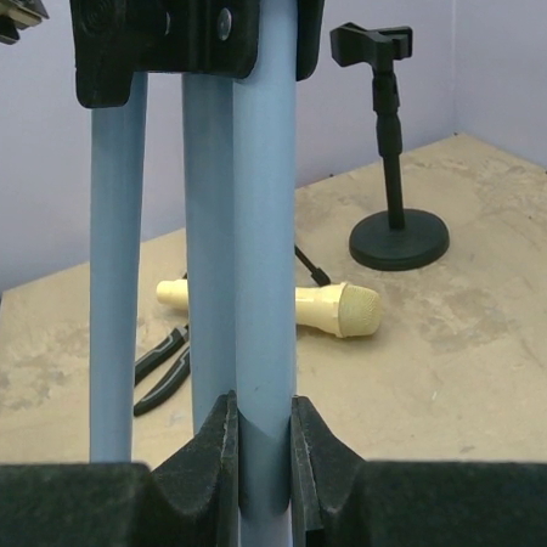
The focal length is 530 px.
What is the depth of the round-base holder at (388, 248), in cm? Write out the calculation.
True size ≈ 10.7 cm
Opposite edges: (349, 240), (449, 240)
Size in the image = 449 − 349 = 100 px
Distance from the camera = focal length × true size / size in the image = 530 × 10.7 / 100 = 56.7 cm
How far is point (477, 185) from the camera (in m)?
0.669
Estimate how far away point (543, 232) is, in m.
0.558
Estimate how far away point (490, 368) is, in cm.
42.5
